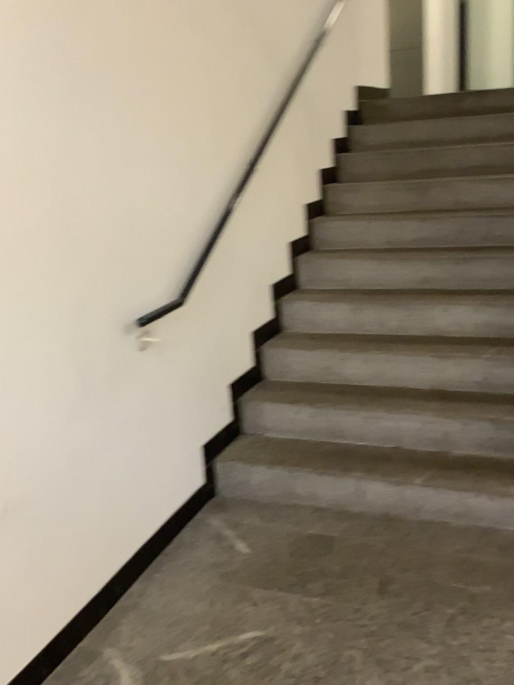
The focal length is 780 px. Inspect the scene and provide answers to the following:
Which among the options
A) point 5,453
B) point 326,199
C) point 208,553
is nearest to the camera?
point 5,453

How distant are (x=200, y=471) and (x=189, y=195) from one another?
1.09m

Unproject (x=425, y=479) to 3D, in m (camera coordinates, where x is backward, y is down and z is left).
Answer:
(-2.99, 0.52, -0.64)

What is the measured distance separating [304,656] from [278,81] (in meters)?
2.68

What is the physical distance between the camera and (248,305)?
3542 millimetres

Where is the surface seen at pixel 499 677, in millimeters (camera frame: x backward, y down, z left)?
(-2064, 883, -638)

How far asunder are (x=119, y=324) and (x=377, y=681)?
4.27 feet

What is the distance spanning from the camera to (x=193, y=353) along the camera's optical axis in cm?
304

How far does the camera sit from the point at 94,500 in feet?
7.86

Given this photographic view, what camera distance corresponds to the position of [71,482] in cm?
228

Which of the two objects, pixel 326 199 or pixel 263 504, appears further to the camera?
pixel 326 199

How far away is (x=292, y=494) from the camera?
305 centimetres

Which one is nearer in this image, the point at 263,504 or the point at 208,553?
the point at 208,553

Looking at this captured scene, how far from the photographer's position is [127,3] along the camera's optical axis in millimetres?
2473

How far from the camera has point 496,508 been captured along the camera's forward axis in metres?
2.80

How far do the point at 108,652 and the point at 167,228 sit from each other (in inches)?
56.0

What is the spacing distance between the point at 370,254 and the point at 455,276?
50 cm

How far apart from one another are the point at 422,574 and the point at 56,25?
2011mm

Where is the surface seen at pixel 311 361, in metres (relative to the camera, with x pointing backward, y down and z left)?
(-3.59, 0.09, -0.25)

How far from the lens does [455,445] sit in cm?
304

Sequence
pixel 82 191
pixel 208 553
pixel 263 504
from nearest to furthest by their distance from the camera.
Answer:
pixel 82 191, pixel 208 553, pixel 263 504

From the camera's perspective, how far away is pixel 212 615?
241 cm
